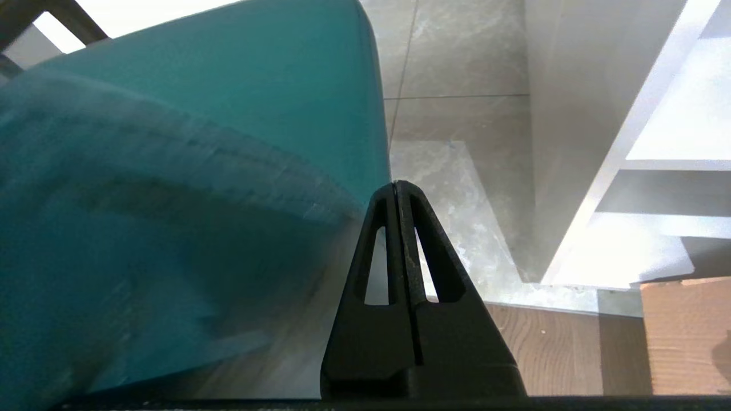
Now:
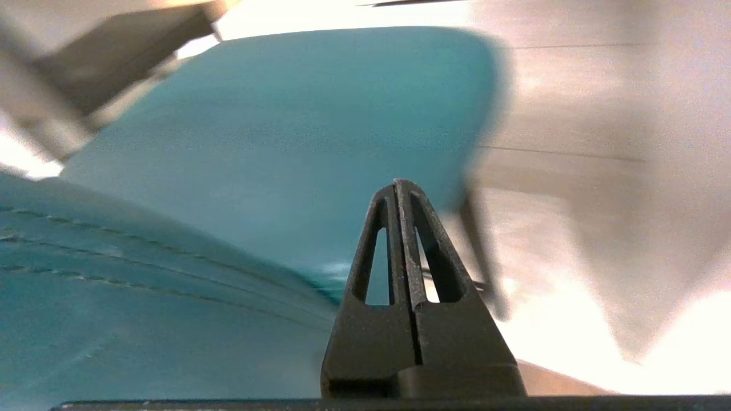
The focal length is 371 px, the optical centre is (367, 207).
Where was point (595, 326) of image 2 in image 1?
[500, 254]
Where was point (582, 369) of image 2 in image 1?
[494, 293]
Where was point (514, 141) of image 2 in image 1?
[412, 89]
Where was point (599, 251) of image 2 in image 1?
[497, 185]
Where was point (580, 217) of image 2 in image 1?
[478, 156]
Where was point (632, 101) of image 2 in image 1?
[511, 36]
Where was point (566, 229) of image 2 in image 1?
[467, 169]
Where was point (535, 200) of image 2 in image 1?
[438, 146]
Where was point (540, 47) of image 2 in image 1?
out of view
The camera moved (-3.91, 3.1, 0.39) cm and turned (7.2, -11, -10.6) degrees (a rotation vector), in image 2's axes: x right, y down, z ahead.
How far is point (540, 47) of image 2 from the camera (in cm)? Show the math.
In image 1: out of view, so can't triangulate
Estimated depth ≈ 142.3 cm
